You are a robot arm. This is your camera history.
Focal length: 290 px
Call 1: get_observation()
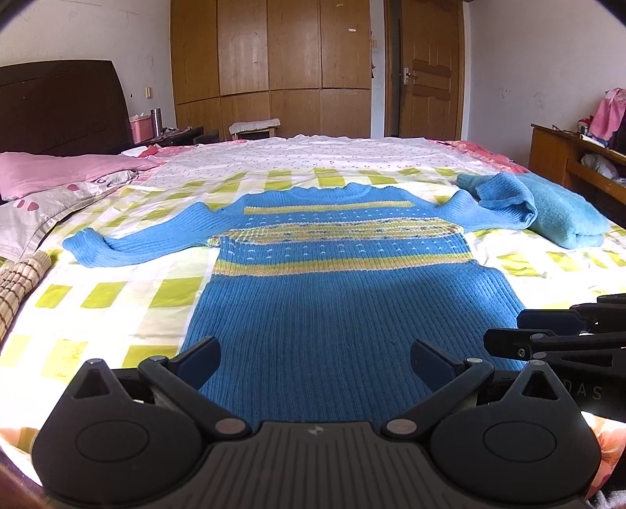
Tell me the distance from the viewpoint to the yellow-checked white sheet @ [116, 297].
Estimated at 11.8 inches.
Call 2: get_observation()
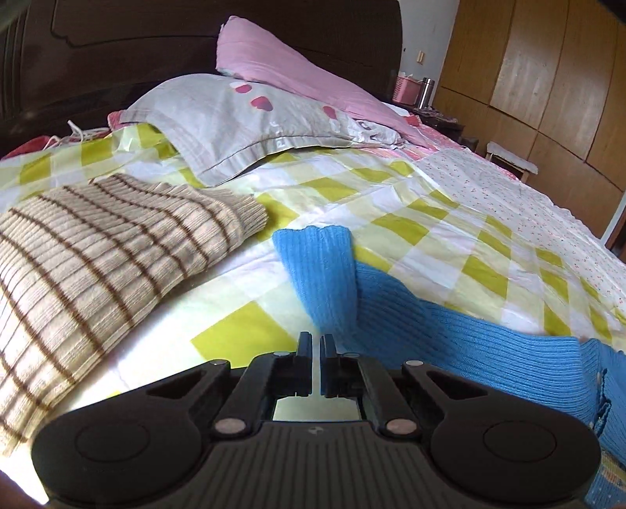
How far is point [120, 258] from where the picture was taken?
5.8 inches or so.
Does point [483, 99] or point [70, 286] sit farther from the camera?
Point [483, 99], by depth.
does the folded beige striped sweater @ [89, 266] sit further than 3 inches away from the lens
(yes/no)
yes
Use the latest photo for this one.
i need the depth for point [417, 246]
Looks like 11.5 inches.
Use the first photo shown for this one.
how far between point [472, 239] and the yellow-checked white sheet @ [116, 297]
~19.8 inches
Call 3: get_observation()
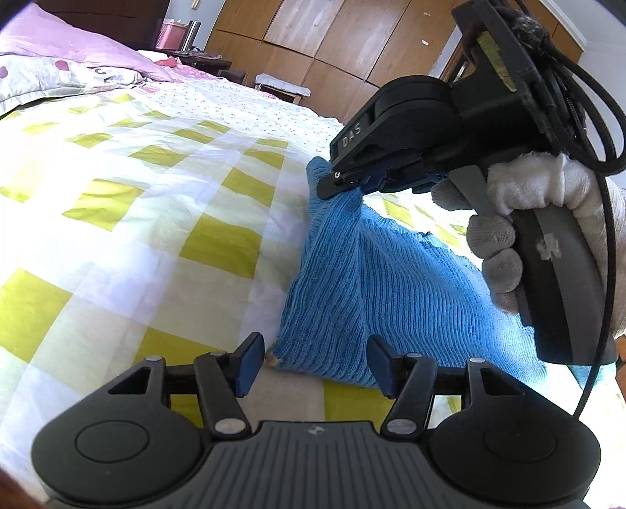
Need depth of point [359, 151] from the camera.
Depth: 5.8 inches.
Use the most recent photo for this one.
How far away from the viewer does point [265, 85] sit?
Close to 63.8 inches.
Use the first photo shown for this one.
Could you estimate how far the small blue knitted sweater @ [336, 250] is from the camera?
The small blue knitted sweater @ [336, 250] sits about 13.8 inches away.
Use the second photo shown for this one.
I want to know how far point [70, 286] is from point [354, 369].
Around 5.9 inches, point to point.
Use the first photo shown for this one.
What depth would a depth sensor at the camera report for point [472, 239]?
It's 15.7 inches away.
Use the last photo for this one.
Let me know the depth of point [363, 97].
76.7 inches, roughly.
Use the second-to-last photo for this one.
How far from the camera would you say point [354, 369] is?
Roughly 4.0 inches.
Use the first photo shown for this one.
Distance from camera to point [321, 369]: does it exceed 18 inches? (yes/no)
no
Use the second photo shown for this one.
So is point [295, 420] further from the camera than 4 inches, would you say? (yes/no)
yes
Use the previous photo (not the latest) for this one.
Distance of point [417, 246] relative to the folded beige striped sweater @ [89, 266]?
11.3 inches or so.
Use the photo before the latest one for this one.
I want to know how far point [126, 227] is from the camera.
About 6.7 inches from the camera.
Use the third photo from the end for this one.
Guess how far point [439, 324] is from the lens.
It's roughly 9.8 inches from the lens.
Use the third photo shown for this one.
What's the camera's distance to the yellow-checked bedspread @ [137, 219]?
Approximately 7.4 inches.
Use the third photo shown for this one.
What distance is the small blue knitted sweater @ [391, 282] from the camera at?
I'd estimate 9.0 inches.
